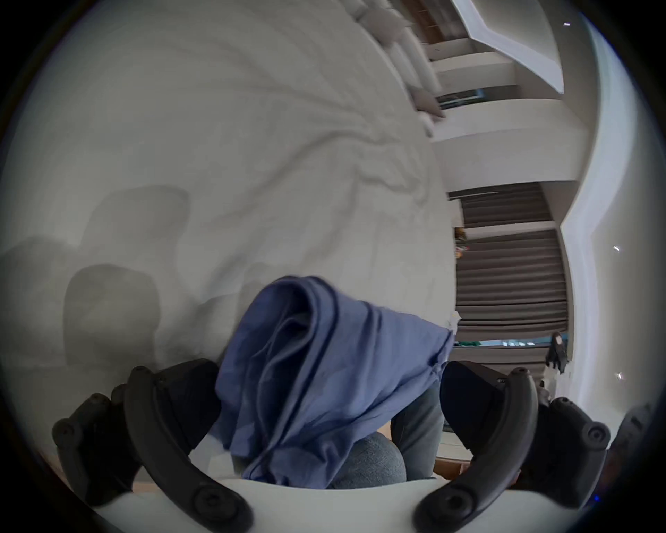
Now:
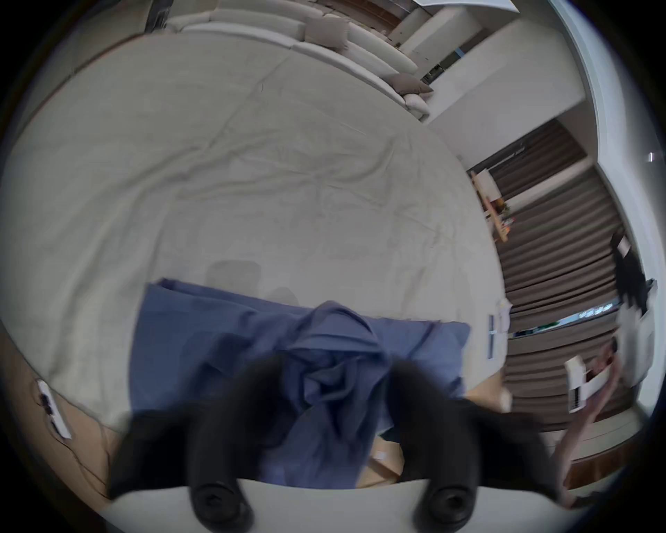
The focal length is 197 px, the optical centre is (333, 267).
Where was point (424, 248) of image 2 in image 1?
[424, 261]
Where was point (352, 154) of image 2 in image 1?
[404, 173]
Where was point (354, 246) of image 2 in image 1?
[401, 251]
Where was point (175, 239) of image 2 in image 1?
[317, 210]
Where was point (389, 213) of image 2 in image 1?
[415, 229]
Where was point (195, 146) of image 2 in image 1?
[324, 114]
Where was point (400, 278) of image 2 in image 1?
[414, 281]
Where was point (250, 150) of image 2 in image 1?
[360, 143]
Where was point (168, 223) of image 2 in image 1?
[310, 189]
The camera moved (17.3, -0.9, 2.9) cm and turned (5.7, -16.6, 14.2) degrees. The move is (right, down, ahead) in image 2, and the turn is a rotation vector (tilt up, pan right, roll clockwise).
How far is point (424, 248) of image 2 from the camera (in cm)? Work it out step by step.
Same point in image 1: (424, 261)
Lens distortion: too large to triangulate
Depth by eye ≈ 35.2 cm
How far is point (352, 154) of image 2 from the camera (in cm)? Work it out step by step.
Same point in image 1: (404, 173)
Lens distortion: too large to triangulate
Depth by eye ≈ 31.7 cm
